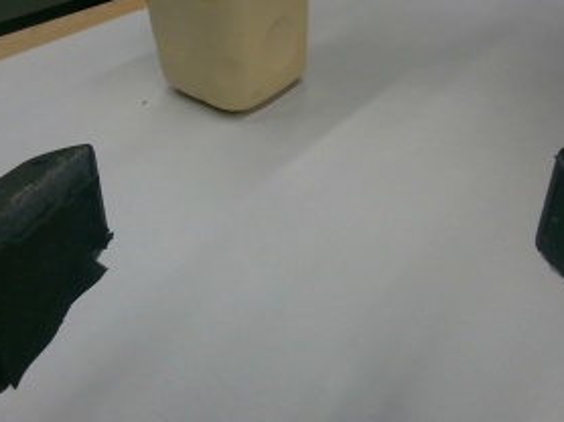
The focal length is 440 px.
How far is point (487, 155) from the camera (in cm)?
25.5
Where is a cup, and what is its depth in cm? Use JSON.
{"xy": [230, 17], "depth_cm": 23.5}
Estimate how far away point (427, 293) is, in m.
0.184
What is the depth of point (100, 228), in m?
0.087
